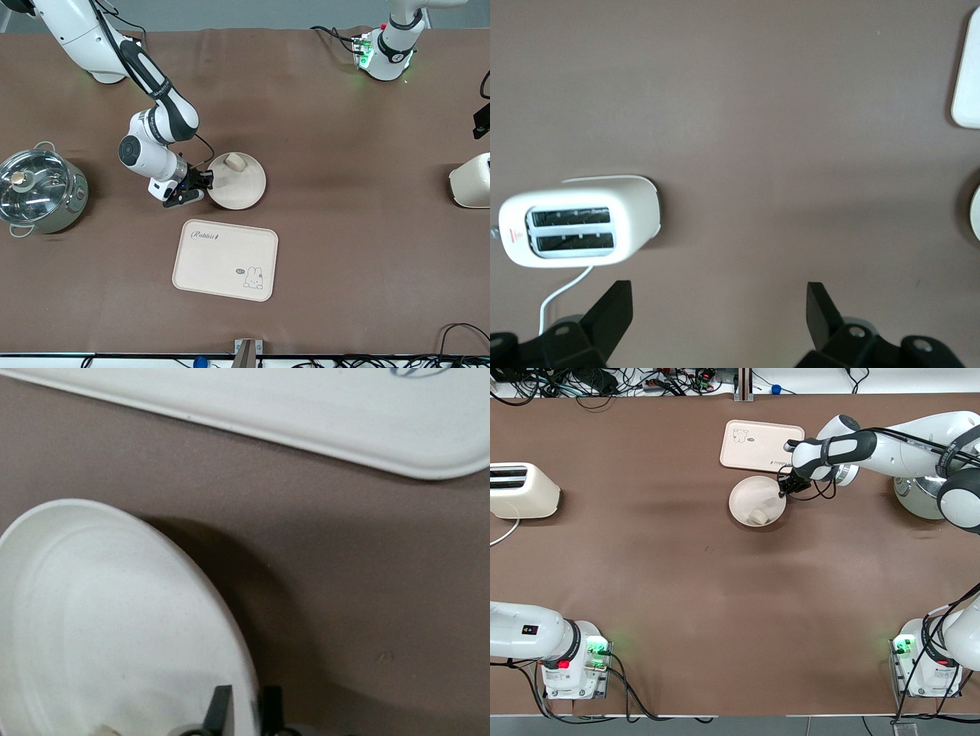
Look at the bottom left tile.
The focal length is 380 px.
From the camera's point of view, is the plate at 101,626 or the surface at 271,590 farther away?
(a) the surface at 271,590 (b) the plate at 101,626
(b) the plate at 101,626

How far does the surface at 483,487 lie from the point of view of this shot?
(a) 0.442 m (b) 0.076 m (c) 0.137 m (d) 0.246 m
(c) 0.137 m

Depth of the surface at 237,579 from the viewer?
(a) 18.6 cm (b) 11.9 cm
(a) 18.6 cm

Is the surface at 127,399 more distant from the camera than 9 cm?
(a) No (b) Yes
(b) Yes

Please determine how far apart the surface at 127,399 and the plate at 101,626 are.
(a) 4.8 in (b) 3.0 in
(a) 4.8 in

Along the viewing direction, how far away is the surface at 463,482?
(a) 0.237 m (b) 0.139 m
(b) 0.139 m

